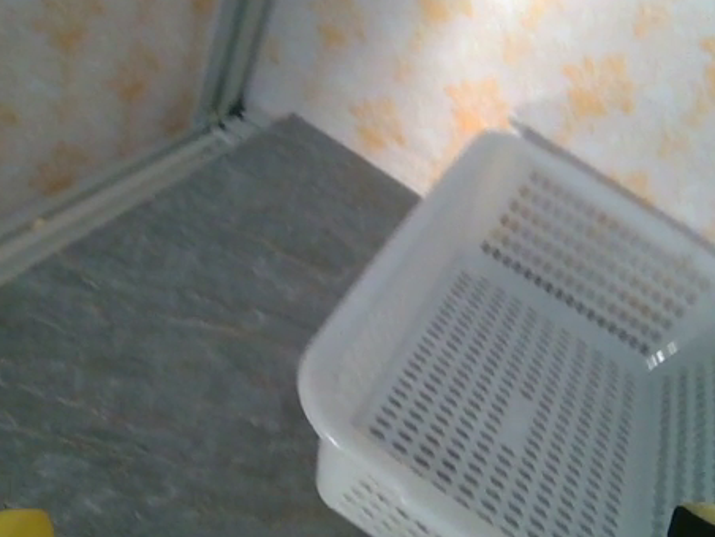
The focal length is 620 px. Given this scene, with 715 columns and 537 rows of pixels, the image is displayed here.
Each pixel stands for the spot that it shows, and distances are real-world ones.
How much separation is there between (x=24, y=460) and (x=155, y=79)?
337mm

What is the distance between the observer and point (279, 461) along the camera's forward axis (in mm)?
339

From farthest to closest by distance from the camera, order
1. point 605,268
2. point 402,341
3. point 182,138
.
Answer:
point 182,138, point 605,268, point 402,341

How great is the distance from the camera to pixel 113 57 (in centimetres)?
45.8

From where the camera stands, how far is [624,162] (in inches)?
19.84

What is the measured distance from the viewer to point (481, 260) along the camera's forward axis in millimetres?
531

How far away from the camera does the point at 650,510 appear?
0.397m

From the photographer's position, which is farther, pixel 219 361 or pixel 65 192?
pixel 65 192

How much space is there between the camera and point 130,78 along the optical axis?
48.8cm

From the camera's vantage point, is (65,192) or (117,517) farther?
(65,192)

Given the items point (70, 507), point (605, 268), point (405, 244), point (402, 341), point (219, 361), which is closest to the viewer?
point (70, 507)

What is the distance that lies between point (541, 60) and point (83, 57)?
13.29 inches

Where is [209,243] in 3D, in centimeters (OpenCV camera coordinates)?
(-10.4, -1.8, 43.9)

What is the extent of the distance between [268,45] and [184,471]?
413 millimetres

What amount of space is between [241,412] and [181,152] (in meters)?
0.271

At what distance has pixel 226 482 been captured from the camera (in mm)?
320

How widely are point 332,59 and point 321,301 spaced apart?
24.5cm

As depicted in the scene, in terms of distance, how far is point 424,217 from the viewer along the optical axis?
0.371 metres

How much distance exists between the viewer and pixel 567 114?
505 millimetres

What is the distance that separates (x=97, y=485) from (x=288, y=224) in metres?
0.249

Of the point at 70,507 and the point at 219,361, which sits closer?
the point at 70,507

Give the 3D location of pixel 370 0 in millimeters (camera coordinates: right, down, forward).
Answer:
(11, -221, 528)

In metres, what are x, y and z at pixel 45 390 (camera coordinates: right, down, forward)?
(-0.163, 0.063, 0.317)
